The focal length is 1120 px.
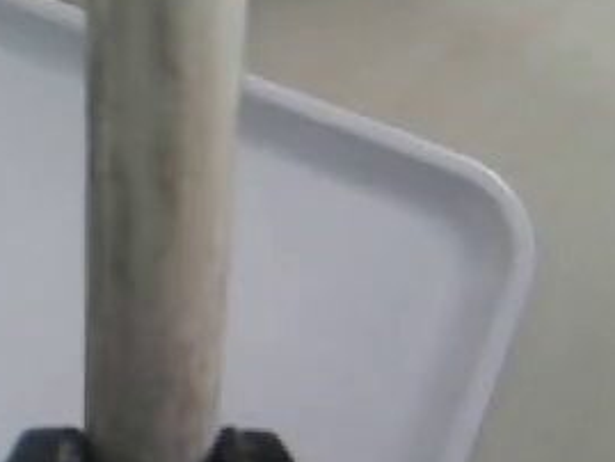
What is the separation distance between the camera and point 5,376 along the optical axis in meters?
0.333

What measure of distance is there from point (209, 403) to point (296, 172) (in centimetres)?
24.1

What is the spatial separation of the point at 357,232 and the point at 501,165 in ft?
0.158

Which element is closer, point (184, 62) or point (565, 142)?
point (184, 62)

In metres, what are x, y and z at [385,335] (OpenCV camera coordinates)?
(0.023, 0.031, 0.345)

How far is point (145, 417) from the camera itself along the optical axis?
0.105 metres

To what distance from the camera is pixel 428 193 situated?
34.9cm

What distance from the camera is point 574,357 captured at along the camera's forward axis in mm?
350

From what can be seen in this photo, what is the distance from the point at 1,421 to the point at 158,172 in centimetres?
25.4

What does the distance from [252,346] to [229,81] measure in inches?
9.66

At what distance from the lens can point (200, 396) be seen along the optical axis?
0.107m

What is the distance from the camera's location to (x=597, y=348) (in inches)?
13.83

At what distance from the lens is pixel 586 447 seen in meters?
0.348

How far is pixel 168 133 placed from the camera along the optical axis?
9.8cm

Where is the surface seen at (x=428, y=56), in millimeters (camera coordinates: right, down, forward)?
(37, -54, 356)

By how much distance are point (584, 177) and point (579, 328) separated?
0.149ft

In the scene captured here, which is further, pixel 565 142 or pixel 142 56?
pixel 565 142

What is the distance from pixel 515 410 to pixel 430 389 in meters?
0.025

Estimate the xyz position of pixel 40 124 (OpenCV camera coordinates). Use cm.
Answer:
(-8.3, -3.3, 34.2)

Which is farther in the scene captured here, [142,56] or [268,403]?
[268,403]

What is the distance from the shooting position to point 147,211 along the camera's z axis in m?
0.100
